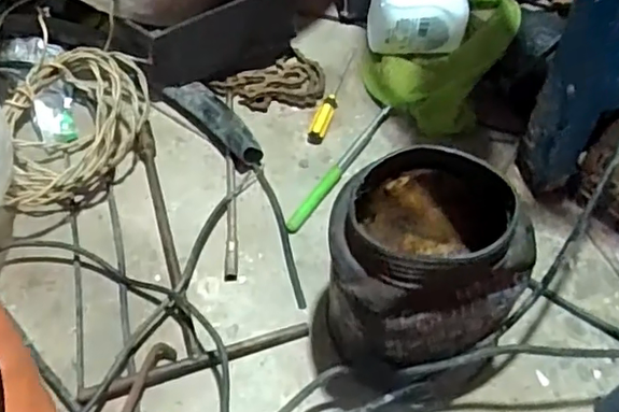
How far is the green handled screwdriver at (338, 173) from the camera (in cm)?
65.4
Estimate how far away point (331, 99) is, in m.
0.720
